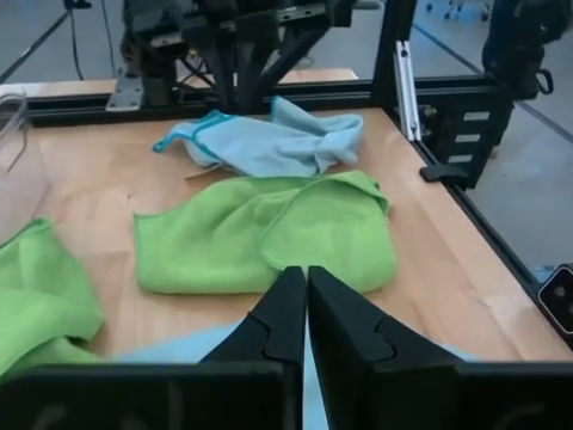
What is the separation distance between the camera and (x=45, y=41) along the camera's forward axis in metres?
3.545

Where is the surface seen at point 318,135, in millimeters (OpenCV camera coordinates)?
(44, -112, 551)

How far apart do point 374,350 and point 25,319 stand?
281 mm

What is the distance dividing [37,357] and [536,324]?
0.391 m

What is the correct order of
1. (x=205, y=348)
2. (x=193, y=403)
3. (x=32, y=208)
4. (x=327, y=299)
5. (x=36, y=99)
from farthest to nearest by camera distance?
(x=36, y=99)
(x=32, y=208)
(x=205, y=348)
(x=327, y=299)
(x=193, y=403)

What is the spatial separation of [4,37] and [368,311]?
4.815 meters

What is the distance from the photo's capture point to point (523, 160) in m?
2.122

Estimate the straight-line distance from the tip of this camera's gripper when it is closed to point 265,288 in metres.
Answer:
0.232

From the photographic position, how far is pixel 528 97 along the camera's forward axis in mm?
696

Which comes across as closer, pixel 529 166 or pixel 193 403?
pixel 193 403

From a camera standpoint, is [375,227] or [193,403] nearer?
[193,403]

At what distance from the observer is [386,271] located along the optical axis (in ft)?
1.144

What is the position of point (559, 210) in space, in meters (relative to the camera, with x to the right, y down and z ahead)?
(1.246, -0.018, 1.804)

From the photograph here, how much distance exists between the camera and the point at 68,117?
58.1 centimetres

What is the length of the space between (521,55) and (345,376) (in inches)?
29.91

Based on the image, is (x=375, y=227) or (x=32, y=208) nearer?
(x=375, y=227)

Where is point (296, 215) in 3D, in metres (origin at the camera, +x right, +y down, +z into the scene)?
(0.009, 0.001, 0.375)

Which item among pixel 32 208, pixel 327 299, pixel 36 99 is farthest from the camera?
pixel 36 99

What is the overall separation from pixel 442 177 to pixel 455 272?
6.27 inches

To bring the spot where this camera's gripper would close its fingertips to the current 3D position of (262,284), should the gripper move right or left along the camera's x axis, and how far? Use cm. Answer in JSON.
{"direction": "left", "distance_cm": 2.7}

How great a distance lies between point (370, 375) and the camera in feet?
0.191

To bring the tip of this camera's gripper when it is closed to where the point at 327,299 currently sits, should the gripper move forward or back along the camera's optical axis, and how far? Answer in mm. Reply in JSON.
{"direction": "back", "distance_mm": 26}

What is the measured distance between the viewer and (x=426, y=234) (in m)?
0.422

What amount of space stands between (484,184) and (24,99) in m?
1.982

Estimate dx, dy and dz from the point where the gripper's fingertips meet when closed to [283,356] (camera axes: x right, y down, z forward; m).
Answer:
(-0.006, 0.002, -0.050)

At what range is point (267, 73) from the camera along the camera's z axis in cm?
60.5

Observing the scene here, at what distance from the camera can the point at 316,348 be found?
0.093 metres
